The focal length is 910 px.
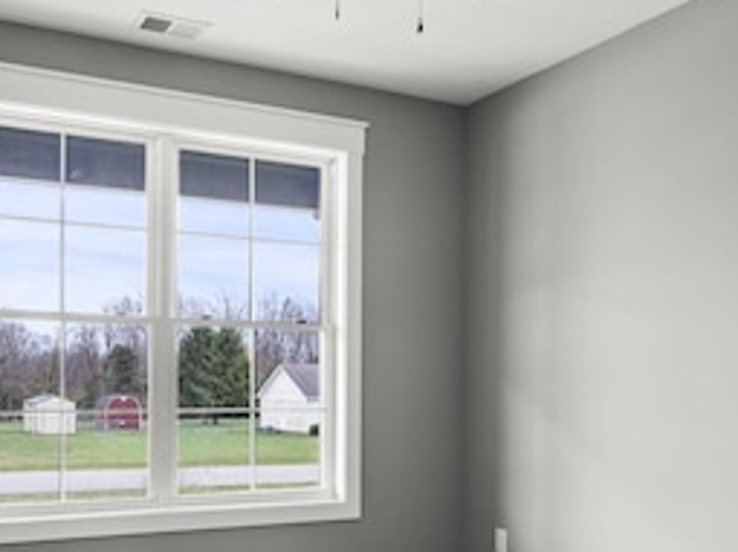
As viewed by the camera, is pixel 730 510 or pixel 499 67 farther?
pixel 499 67

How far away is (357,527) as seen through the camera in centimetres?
457

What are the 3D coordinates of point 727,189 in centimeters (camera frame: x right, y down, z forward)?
(138, -31, 371)

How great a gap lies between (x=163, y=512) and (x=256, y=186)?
1687 mm

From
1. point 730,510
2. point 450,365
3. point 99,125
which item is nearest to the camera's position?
point 730,510

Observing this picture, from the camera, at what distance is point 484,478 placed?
4.79 meters

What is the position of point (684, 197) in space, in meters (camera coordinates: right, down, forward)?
(1.27, -0.30, 3.88)

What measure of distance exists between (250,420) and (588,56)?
2.34m

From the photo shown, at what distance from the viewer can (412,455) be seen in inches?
190

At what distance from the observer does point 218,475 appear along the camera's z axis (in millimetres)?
4323

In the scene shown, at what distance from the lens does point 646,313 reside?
4005mm

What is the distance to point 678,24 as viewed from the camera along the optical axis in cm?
398

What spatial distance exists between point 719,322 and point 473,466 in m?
1.67

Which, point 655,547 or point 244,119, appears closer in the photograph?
point 655,547

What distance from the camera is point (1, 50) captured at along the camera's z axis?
3.94m

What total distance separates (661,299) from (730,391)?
519 mm

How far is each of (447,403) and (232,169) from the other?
1.69 metres

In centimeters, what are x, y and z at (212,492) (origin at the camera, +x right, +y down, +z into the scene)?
(-77, 106, 429)

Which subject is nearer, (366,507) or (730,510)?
(730,510)

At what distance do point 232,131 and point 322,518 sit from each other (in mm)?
1955

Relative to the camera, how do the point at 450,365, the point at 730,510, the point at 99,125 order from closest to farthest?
the point at 730,510
the point at 99,125
the point at 450,365

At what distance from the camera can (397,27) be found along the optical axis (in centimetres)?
411

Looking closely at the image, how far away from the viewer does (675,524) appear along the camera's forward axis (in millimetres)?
3726
